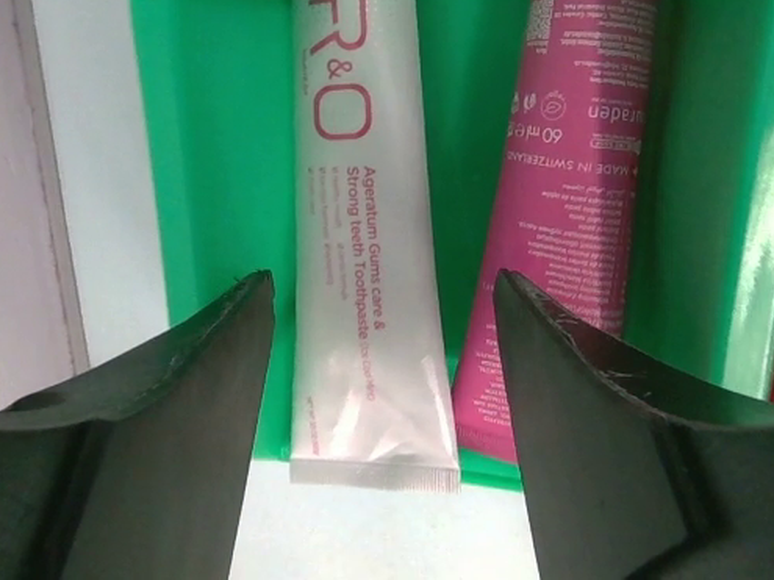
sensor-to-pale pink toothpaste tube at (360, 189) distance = 0.156 m
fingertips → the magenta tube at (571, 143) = 0.056 m
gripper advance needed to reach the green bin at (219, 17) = 0.040 m
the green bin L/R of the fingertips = left
